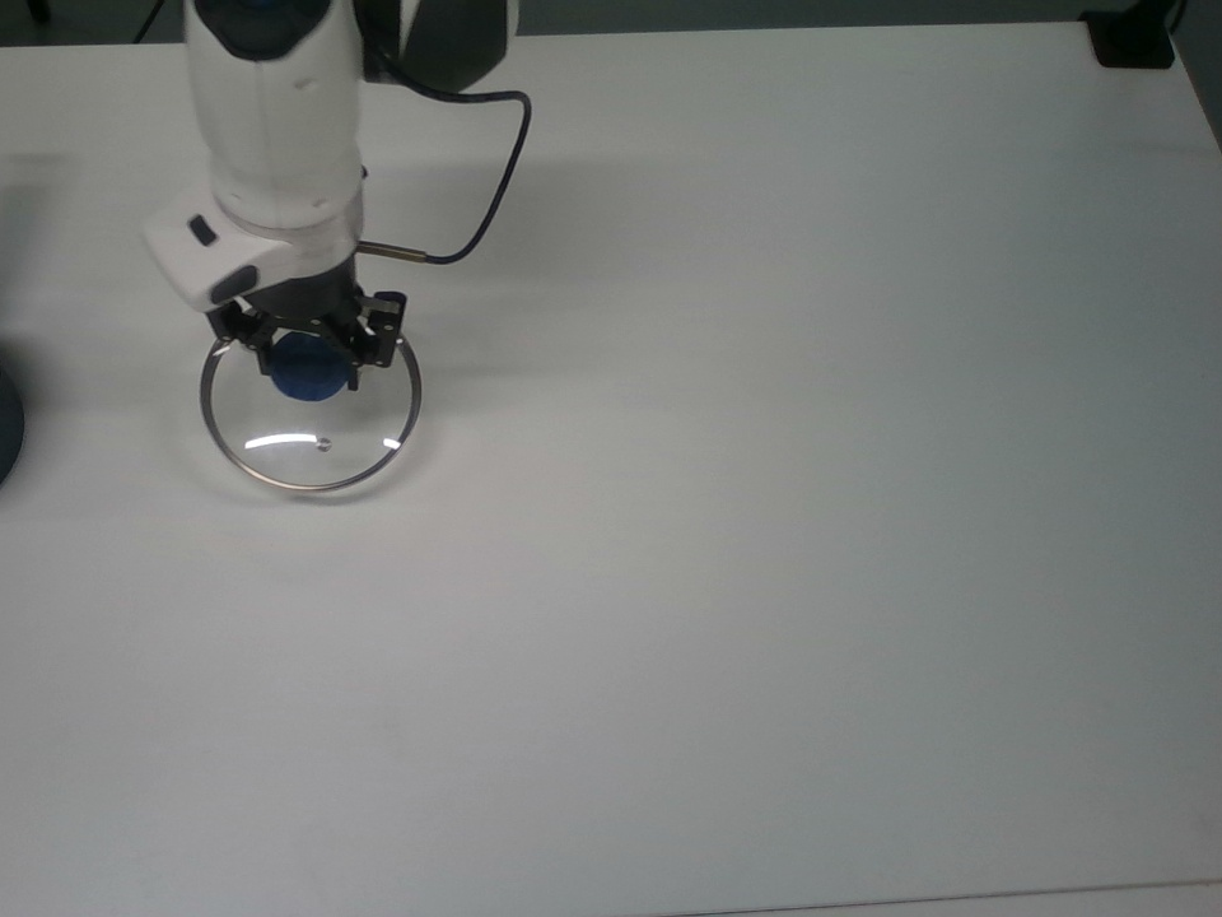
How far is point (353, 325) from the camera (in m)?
0.795
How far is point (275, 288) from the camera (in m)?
0.698
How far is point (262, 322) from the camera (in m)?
0.773
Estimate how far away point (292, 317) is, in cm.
72.3
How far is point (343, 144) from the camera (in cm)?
59.6
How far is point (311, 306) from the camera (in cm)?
71.5
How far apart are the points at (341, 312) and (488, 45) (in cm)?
20.6
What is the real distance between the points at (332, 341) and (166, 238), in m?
0.160
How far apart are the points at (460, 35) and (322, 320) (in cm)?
21.8
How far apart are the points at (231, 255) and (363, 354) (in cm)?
18.1
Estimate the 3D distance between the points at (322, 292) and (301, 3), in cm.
20.6
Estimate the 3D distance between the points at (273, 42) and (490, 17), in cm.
14.1
